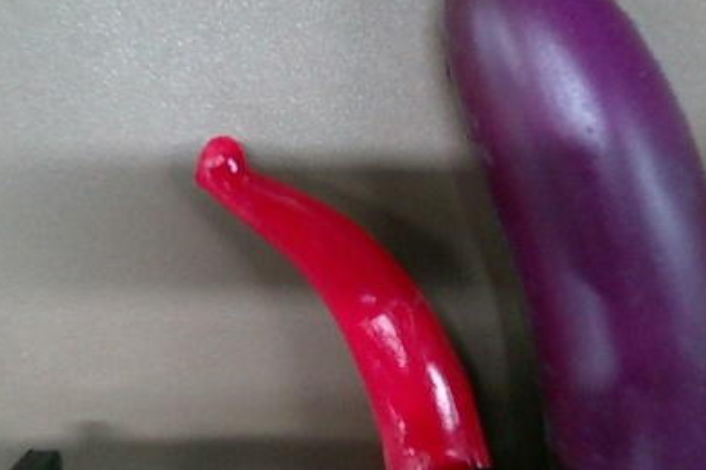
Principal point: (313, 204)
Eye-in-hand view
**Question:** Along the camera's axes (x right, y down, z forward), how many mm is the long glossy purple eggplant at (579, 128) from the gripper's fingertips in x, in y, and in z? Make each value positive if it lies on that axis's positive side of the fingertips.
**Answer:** (57, -75, -43)

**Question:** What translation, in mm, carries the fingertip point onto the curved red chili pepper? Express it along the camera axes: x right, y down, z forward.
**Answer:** (32, -25, -23)

